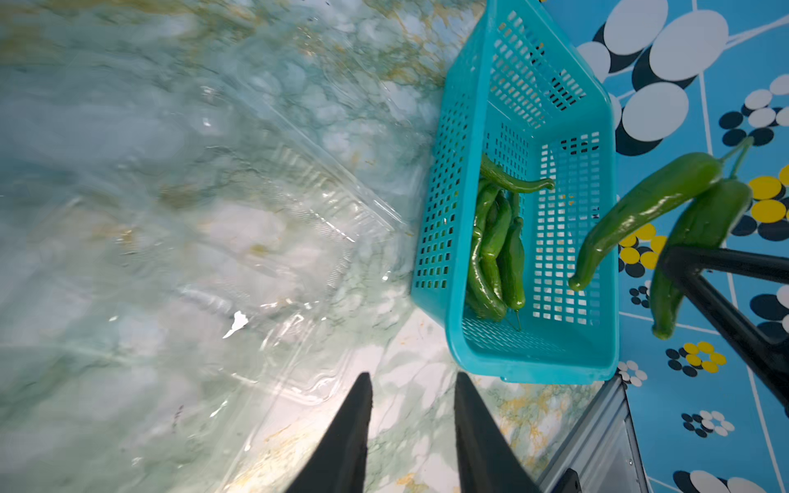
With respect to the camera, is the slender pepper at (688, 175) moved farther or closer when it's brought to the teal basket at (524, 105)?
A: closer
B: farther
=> B: farther
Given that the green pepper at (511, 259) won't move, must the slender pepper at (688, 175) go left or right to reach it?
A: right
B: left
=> B: left
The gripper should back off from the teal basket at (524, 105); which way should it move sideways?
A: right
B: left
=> B: left
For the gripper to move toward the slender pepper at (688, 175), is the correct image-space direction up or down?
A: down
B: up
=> B: up
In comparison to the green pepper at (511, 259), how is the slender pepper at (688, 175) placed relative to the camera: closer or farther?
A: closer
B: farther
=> A: closer
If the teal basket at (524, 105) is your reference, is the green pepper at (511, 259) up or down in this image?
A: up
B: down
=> B: down
